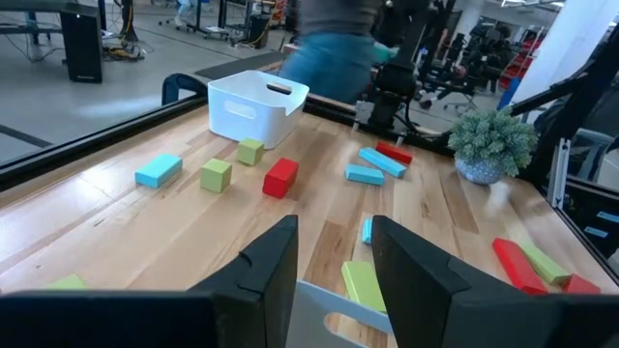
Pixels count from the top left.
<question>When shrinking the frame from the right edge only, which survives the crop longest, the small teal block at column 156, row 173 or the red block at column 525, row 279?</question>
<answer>the small teal block</answer>
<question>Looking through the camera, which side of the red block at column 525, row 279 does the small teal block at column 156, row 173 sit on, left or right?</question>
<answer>left</answer>
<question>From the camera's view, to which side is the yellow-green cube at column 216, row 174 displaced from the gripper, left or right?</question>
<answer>left</answer>
